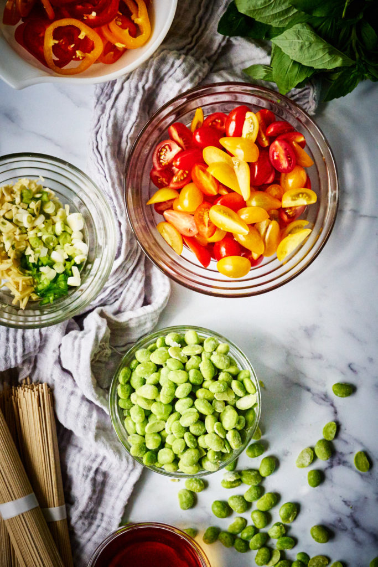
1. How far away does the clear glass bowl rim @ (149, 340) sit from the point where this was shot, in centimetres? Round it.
52
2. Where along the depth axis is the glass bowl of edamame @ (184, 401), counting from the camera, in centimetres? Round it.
49
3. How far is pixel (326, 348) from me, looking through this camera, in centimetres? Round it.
54
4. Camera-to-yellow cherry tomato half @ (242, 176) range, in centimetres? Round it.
46
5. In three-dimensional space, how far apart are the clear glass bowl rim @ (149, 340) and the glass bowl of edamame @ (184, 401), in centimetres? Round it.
6
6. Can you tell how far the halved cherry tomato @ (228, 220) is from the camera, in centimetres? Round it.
45
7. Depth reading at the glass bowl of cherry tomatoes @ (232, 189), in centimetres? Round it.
47
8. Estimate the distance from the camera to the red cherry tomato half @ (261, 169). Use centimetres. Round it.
47
